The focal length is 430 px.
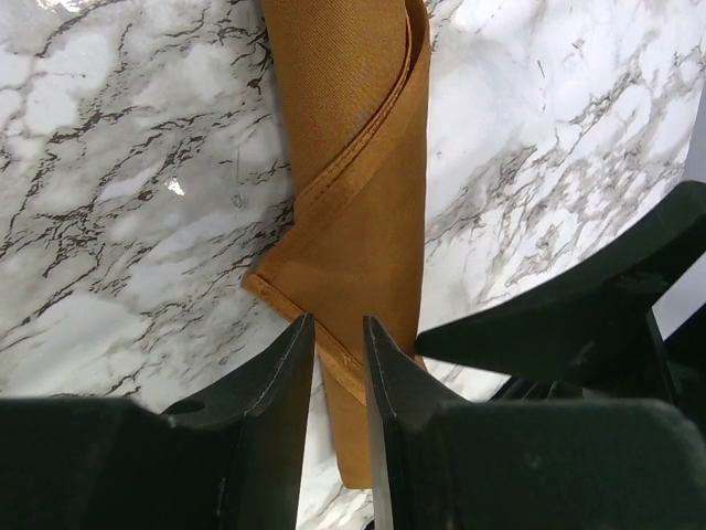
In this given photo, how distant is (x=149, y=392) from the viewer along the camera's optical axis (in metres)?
0.171

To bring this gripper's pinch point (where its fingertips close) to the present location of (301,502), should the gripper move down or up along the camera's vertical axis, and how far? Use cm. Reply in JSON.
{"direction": "down", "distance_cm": 12.3}

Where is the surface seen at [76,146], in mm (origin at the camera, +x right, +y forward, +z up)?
(-83, 127, 37)

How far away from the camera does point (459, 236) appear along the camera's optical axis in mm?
264

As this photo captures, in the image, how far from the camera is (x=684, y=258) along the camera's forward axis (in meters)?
0.142

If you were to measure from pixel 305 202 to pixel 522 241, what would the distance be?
210 mm

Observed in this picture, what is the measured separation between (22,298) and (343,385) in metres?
0.134

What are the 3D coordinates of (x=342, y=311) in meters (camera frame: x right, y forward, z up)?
(-0.006, 0.188, -0.018)

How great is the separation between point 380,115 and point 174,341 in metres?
0.116

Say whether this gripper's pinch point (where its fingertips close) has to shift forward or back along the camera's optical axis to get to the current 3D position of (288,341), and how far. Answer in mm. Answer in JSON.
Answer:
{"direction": "back", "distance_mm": 34}

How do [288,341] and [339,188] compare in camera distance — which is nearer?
[288,341]

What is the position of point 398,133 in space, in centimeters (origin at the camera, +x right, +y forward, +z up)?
(1.5, 15.4, 4.9)

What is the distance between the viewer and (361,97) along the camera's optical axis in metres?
0.143

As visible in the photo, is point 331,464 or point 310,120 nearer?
point 310,120

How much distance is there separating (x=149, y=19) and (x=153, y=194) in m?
0.053

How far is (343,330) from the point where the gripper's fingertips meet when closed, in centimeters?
4.5

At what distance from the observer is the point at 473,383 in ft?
1.145

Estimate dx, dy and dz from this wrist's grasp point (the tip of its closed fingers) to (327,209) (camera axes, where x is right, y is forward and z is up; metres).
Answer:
(-0.004, 0.011, 0.041)

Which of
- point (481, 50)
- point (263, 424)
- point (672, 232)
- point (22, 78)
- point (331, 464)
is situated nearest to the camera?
point (263, 424)

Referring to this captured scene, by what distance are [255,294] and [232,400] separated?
4.21 inches

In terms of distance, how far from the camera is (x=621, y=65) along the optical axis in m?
0.316

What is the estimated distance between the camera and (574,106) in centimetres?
29.4

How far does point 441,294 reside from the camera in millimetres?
274

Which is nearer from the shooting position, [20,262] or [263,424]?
[263,424]

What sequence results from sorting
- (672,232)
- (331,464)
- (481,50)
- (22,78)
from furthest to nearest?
(331,464) → (481,50) → (672,232) → (22,78)

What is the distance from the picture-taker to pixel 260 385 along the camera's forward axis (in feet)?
0.283

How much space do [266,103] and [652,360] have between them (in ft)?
0.556
